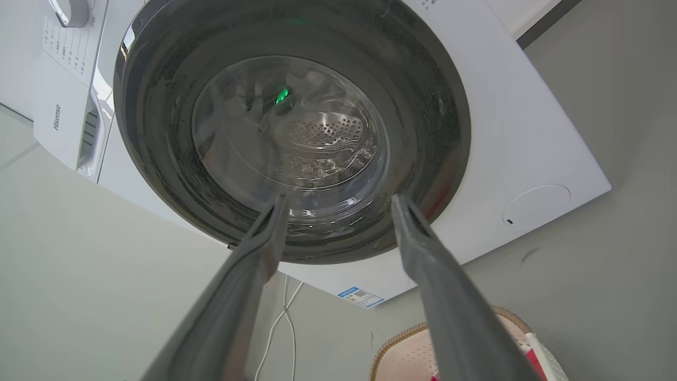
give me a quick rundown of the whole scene A white front-loading washing machine with a dark-rimmed round door fills most of the view, tilted in the frame. Two grey gripper fingers reach in from the bottom edge, with part of a pinkish basket near the right one. There's a pale wall with a white cable on the left and a grey floor on the right.
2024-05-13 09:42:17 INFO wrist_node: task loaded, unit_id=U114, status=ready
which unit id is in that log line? Unit id U114
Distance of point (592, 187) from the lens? It's roughly 17 in from the lens.
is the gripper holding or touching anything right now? No, the fingers are open with nothing between them.
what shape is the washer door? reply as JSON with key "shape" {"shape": "round"}
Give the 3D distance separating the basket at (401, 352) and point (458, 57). It's about 20 in.
